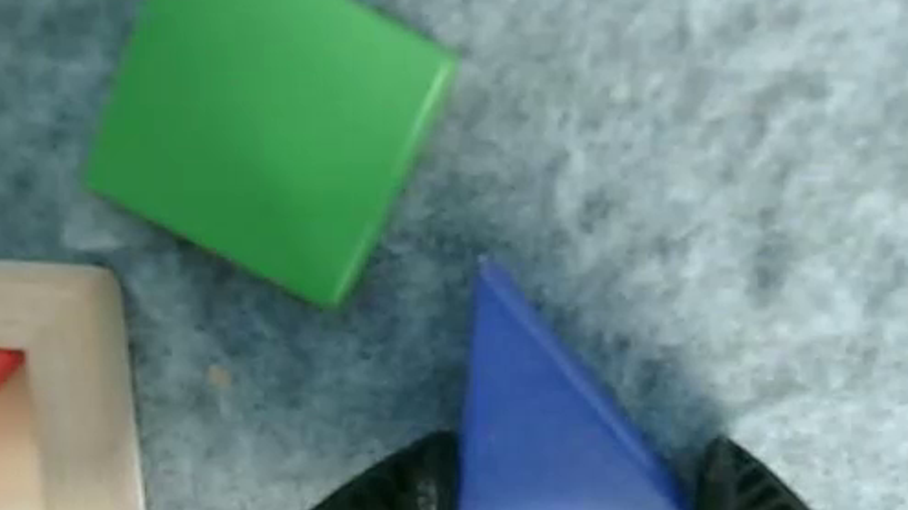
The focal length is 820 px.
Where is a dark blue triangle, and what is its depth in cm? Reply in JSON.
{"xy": [547, 483], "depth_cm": 10.9}
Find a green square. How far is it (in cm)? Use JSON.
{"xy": [270, 103], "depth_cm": 9.8}
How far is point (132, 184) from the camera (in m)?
0.101
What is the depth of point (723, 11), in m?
0.102
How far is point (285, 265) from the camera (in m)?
0.104
